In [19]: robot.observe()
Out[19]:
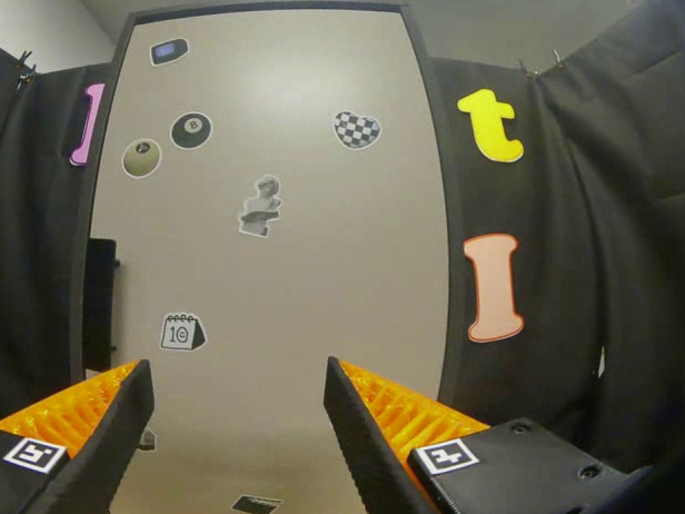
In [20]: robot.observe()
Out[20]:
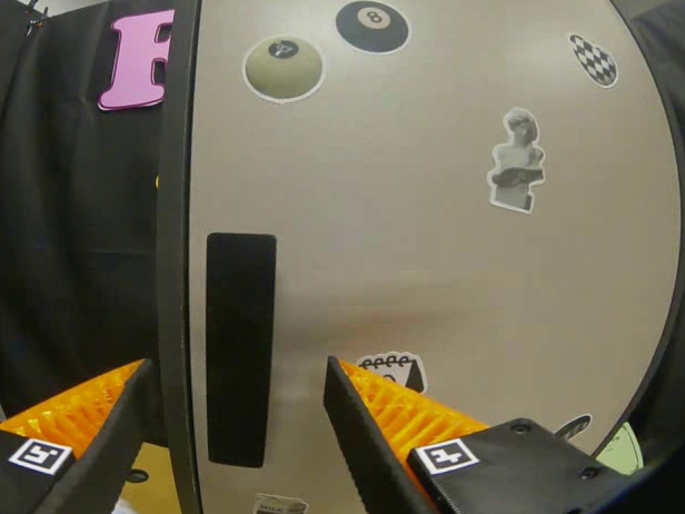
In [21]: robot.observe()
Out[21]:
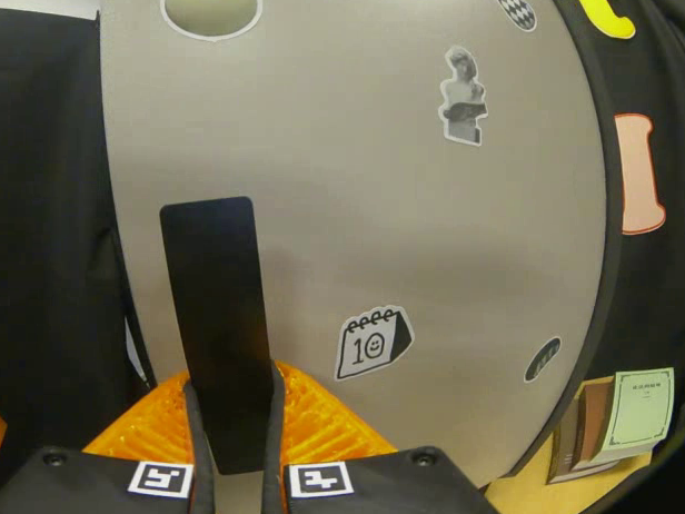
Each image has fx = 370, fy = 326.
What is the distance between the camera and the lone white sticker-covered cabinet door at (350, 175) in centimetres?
14.6 cm
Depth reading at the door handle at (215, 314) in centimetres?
10.1 cm
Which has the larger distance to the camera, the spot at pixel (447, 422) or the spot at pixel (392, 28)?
the spot at pixel (447, 422)
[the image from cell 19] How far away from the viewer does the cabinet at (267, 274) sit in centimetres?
30.5 cm
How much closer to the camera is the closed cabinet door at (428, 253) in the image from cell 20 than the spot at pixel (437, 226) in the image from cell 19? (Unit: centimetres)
14.9 cm
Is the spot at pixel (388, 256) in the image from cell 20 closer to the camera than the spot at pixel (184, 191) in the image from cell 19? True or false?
true
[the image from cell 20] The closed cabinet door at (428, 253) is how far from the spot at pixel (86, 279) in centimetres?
77.0 cm
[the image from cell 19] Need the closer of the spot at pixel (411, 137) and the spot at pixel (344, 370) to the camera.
the spot at pixel (344, 370)
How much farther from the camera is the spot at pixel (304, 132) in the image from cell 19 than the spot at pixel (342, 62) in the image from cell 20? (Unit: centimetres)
15.8 cm
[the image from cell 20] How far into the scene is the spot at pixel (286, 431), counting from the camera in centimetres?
17.6 cm
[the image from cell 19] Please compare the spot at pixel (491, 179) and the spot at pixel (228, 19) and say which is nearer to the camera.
the spot at pixel (228, 19)
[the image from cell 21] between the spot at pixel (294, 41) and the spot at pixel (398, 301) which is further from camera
the spot at pixel (398, 301)
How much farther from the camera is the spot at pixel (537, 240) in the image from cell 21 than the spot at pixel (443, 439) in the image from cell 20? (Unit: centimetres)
10.1 cm
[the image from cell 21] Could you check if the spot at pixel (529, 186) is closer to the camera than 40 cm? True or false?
true
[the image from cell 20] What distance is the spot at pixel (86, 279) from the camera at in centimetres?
64.2 cm
